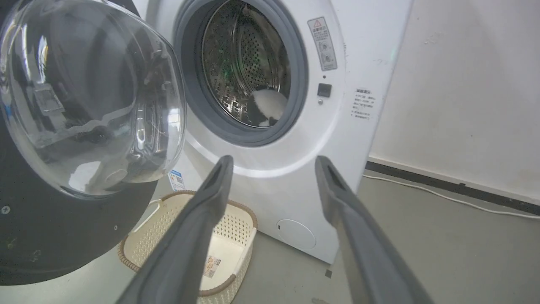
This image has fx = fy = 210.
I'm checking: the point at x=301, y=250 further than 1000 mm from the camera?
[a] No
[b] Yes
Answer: a
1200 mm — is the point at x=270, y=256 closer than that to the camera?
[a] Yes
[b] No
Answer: a
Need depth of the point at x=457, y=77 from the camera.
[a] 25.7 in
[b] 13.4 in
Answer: a
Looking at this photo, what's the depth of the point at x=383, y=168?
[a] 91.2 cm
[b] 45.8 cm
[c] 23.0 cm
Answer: a
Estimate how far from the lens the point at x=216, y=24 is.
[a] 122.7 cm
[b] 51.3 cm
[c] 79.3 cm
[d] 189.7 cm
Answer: b
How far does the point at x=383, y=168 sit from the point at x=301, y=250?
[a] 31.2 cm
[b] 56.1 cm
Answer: b
